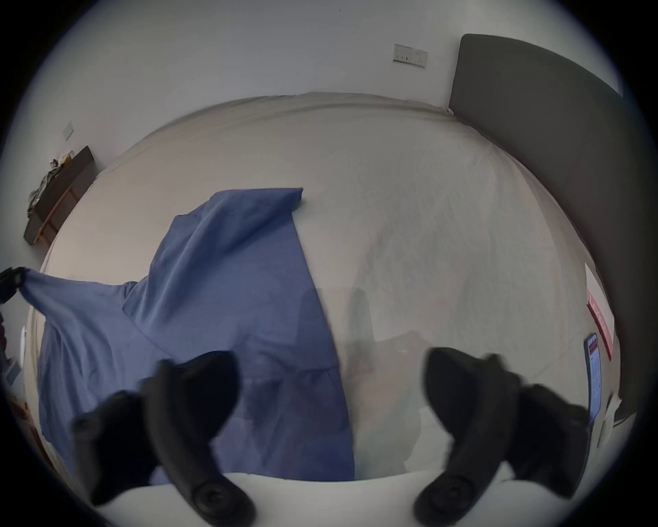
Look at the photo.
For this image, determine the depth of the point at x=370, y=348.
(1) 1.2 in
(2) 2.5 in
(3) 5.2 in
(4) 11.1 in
3
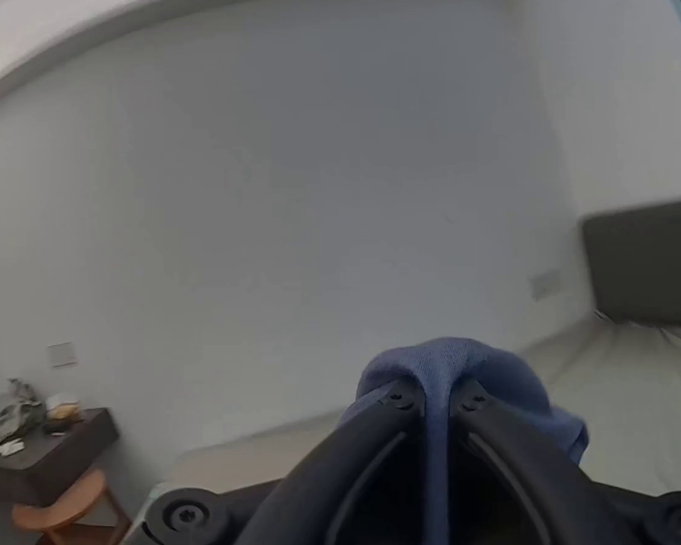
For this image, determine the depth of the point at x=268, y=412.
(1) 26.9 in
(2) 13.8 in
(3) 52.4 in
3
